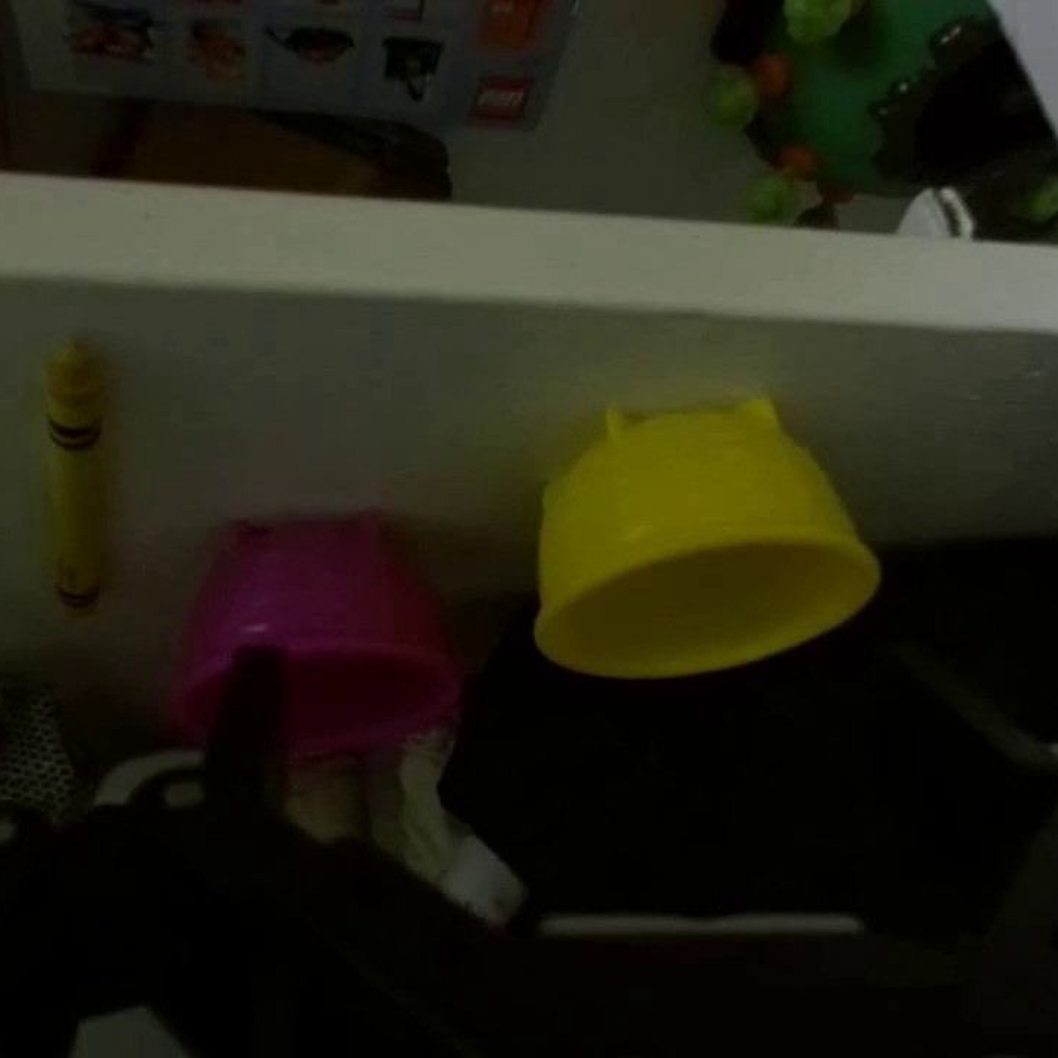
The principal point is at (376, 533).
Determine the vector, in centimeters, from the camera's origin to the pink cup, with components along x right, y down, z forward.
(-1.3, 1.1, 21.5)
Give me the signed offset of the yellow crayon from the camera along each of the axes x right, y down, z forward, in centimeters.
(-5.0, -2.2, 17.7)
